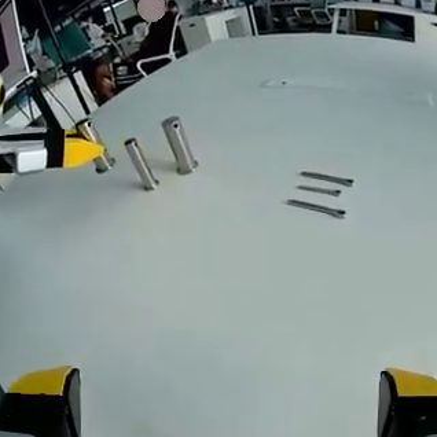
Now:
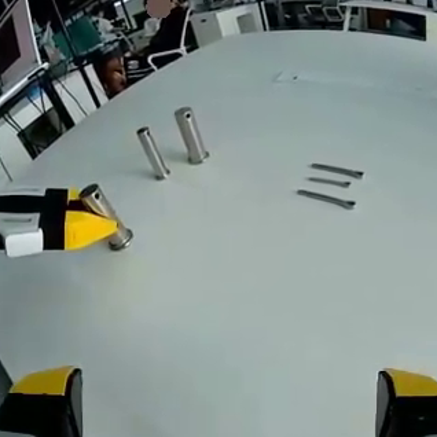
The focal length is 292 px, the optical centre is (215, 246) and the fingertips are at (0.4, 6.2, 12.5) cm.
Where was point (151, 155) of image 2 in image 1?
[139, 166]
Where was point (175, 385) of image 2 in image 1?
[169, 393]
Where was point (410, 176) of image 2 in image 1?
[401, 181]
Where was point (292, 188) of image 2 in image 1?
[282, 198]
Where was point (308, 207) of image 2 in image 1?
[299, 216]
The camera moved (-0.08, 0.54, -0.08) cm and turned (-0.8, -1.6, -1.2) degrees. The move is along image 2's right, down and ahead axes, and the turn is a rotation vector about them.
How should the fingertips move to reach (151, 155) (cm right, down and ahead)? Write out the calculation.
Match in image 1: (139, 166)
Lens distortion: small
With the camera's turn undone = (139, 166) rotated by (0.8, 1.6, 1.2) degrees = (149, 161)
Parallax in y = 161 - 155 = 6 px, too small to triangulate
Depth ~ 30.1 cm
Right of the camera ~ -6.9 cm
Down from the camera ~ -9.8 cm
From the fingertips = (right, down, depth) - fingertips = (-6.9, -9.8, 30.1) - (0.4, 6.2, 12.5) = (-7.3, -16.0, 17.6) cm
Between the fingers? no
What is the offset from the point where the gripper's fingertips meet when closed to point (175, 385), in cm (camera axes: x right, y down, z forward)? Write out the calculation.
Match in image 1: (169, 393)
Lens distortion: too large to triangulate
Depth ~ 16.9 cm
Right of the camera ~ -2.5 cm
Down from the camera ~ 8.8 cm
From the fingertips = (right, down, depth) - fingertips = (-2.5, 8.8, 16.9) - (0.4, 6.2, 12.5) = (-2.9, 2.6, 4.4) cm
Between the fingers? no
